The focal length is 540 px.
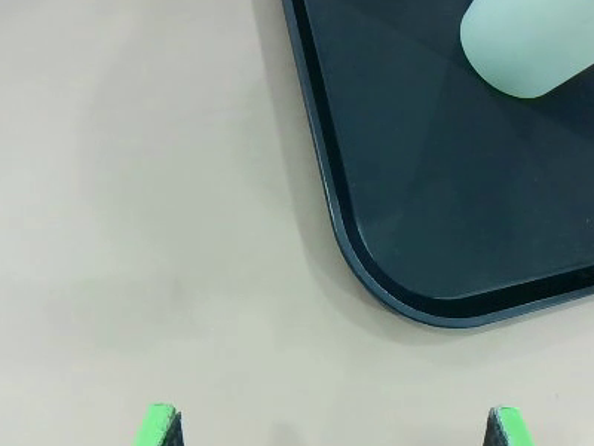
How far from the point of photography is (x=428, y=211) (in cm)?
25.8

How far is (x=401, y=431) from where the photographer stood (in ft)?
0.78

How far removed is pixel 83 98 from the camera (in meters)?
0.25

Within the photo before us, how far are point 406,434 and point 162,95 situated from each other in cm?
20.4

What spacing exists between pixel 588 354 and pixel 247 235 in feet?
0.64

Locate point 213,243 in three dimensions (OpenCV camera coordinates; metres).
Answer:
(-0.039, 0.009, 0.246)

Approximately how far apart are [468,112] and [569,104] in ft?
0.23

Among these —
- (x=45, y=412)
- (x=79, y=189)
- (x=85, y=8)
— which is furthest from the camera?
(x=85, y=8)

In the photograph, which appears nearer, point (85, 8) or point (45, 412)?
point (45, 412)

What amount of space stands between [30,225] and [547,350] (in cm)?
26.8

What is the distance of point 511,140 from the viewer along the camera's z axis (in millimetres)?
274

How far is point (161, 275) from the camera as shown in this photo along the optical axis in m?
0.24

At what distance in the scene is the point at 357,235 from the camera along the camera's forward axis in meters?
0.25

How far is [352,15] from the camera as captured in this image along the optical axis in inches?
10.98

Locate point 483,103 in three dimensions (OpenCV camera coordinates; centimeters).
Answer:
(10.1, -6.7, 27.7)

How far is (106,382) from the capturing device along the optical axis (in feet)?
0.74

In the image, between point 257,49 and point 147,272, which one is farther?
point 257,49

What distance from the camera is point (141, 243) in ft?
0.79

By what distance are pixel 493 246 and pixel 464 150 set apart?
0.05 m

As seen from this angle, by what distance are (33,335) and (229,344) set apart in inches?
3.68

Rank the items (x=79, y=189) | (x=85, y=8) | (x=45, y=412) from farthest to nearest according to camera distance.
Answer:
(x=85, y=8), (x=79, y=189), (x=45, y=412)

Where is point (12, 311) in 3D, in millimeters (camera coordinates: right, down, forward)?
(-135, 39, 227)

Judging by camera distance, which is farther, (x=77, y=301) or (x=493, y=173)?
(x=493, y=173)
